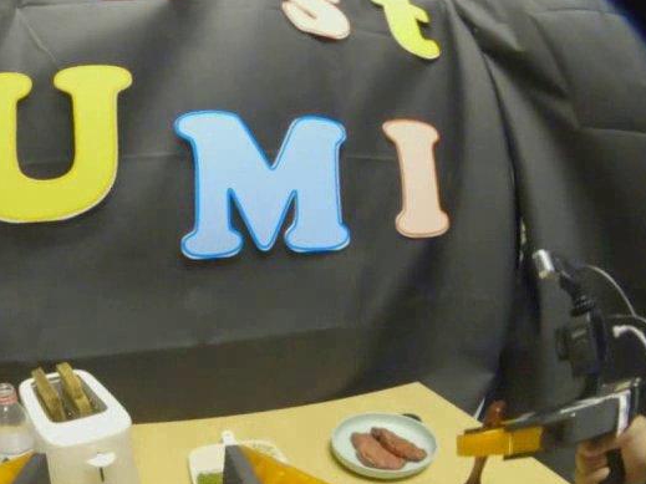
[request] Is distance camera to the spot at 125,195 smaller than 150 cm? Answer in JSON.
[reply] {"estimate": true}
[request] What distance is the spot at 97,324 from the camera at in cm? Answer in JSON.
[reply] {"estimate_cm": 63.6}
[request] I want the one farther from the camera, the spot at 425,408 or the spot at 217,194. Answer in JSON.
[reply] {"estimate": "spot at 425,408"}
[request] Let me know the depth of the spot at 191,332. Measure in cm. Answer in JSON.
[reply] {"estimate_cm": 73.5}
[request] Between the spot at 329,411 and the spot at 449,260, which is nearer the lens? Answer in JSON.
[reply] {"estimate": "spot at 329,411"}
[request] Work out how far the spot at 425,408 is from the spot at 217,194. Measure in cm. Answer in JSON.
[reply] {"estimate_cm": 75.0}
